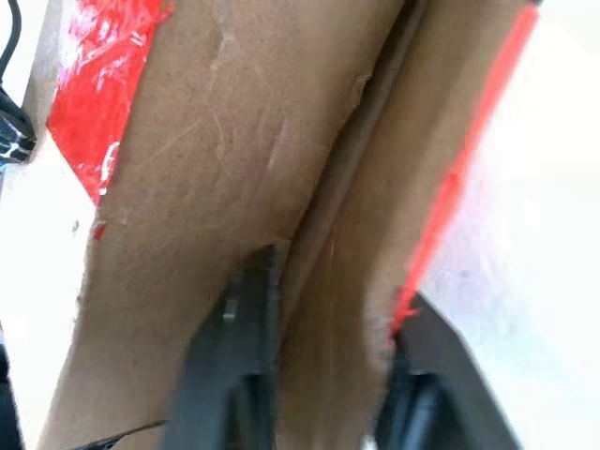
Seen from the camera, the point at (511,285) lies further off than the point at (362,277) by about 2 cm.
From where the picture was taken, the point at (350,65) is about 8 cm away.
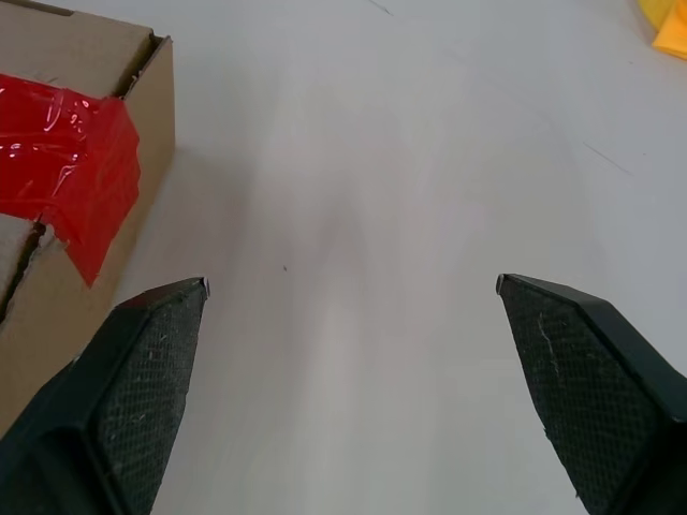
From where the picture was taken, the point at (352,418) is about 15 cm away.
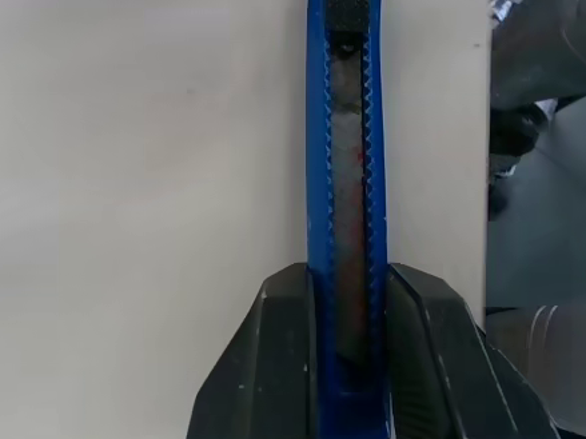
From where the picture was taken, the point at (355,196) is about 9 cm away.
